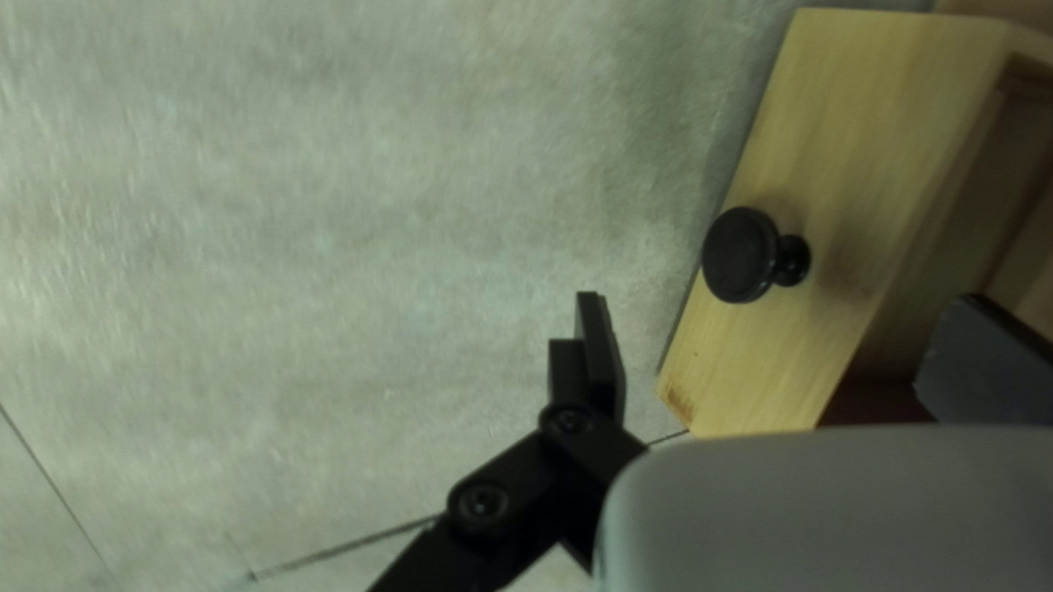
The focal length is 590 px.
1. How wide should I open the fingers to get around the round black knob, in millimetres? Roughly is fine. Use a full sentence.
The width across the round black knob works out to 30 mm.
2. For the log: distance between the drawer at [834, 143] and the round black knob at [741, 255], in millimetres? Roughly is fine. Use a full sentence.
The real-world distance between the drawer and the round black knob is approximately 44 mm.
